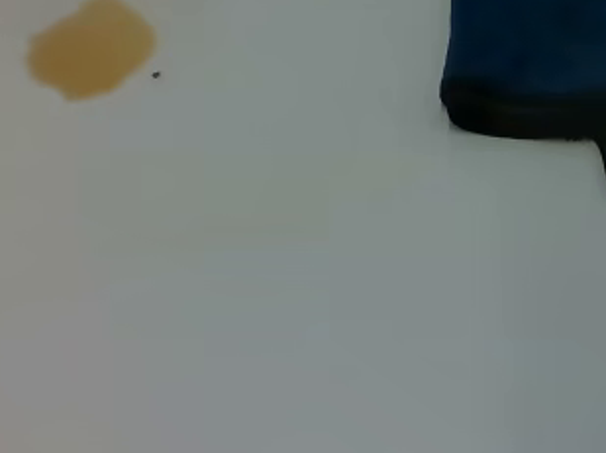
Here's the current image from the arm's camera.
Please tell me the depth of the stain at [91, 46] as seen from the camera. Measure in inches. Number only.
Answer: 23.8
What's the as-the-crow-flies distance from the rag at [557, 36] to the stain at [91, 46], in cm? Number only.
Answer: 23.5
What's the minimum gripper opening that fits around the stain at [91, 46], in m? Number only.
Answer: 0.060
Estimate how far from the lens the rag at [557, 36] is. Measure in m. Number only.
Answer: 0.582
